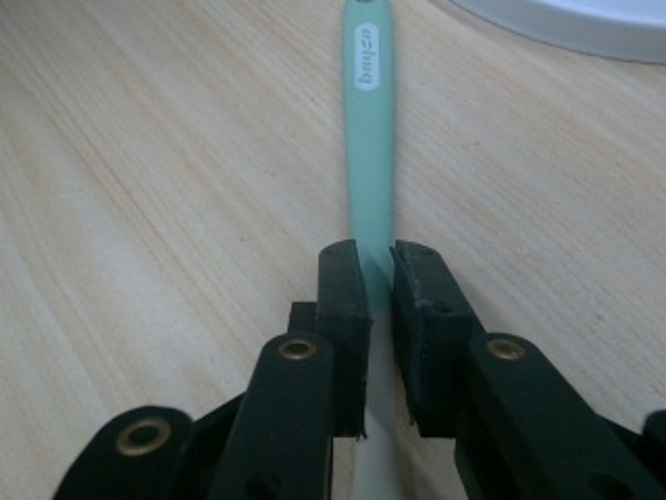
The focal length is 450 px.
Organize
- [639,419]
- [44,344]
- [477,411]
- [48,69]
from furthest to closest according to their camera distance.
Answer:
[48,69] → [44,344] → [639,419] → [477,411]

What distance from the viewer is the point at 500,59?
0.136 metres

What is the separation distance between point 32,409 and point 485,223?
0.420 feet

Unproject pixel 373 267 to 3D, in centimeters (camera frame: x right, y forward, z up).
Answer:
(0.8, 9.5, -0.4)

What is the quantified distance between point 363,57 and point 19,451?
131 mm

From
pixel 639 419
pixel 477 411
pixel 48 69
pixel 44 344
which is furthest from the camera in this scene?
pixel 48 69

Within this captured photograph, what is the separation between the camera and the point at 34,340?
0.123 m

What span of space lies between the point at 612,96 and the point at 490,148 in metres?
0.039

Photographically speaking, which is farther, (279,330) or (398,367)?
(279,330)

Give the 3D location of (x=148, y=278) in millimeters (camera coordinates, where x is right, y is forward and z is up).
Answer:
(-51, 126, -8)

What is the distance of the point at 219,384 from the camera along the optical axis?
0.113m

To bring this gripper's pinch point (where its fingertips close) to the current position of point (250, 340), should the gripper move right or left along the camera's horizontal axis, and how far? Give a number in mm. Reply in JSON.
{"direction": "left", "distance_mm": 31}

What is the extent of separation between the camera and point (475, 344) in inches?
2.73

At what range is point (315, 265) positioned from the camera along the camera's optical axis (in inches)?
4.76

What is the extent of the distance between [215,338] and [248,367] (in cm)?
1.2

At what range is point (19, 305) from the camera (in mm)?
127

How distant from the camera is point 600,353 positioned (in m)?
0.106

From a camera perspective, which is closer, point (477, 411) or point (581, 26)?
point (477, 411)

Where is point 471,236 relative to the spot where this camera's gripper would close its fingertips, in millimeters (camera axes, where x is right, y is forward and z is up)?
(27, 6, 10)

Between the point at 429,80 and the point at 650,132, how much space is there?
0.205 ft

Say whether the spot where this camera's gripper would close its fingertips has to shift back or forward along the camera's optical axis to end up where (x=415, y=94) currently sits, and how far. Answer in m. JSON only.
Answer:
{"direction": "forward", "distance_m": 0.023}

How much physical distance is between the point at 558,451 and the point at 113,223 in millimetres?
126

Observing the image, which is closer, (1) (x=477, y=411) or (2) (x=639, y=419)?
(1) (x=477, y=411)

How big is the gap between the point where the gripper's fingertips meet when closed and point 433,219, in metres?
0.024

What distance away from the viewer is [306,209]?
0.127 metres

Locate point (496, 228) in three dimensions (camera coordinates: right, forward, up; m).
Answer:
(0.043, 0.119, 0.006)

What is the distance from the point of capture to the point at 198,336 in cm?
11.8
